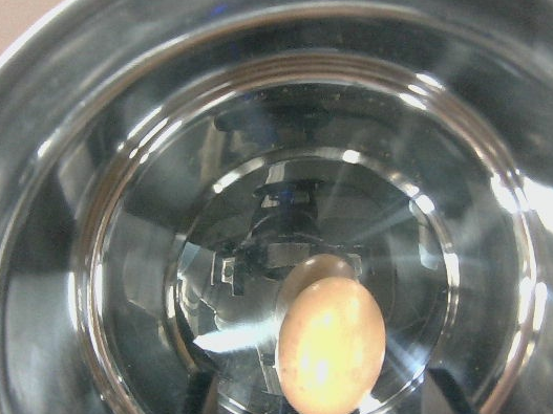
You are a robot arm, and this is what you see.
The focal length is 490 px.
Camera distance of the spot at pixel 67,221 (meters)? 0.174 m
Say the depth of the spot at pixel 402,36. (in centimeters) 15.0 cm
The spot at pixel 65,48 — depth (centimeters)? 12.1 cm
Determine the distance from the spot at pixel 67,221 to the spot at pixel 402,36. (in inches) 5.1 in
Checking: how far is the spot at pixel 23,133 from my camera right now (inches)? 5.1 in
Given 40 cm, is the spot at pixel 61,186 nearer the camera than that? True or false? true
